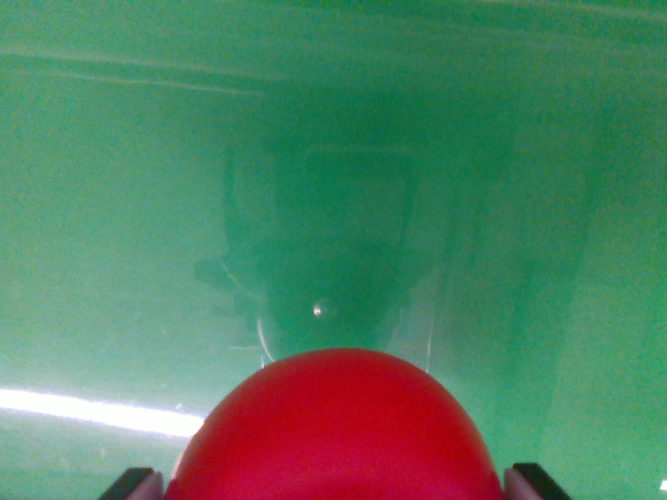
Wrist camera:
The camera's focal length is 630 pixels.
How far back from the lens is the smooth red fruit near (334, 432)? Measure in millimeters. The depth is 130 mm.
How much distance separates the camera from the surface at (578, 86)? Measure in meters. It's 0.226 m away.
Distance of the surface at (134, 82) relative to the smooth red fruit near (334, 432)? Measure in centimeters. About 14.7 cm.
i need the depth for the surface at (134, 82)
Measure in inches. Depth: 8.6 in.
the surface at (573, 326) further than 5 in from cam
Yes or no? Yes
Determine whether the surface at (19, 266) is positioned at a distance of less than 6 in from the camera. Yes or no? No
